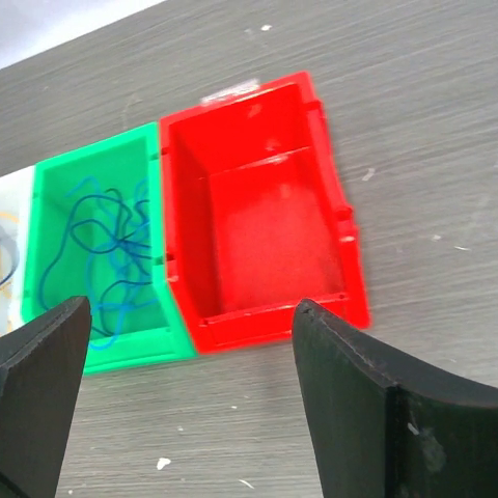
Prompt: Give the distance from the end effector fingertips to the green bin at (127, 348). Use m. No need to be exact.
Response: 0.20 m

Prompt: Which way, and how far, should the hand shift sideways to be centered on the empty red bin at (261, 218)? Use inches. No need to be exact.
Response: Right: 2 in

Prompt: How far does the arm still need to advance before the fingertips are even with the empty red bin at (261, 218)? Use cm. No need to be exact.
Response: 18 cm

